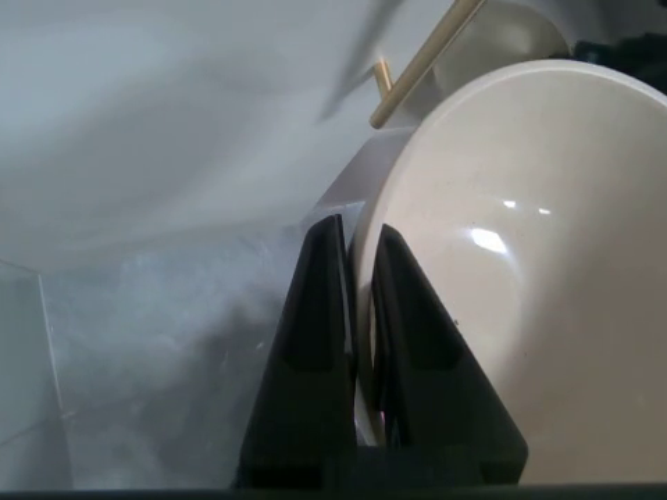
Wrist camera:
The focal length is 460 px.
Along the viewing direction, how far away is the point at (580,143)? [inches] About 5.8 inches.
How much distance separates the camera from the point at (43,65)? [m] About 0.180 meters.
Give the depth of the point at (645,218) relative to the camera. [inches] About 6.1 inches.
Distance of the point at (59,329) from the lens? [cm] About 73.5 centimeters.
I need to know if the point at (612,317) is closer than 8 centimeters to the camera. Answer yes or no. No.
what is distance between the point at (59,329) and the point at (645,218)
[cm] About 82.4 centimeters.
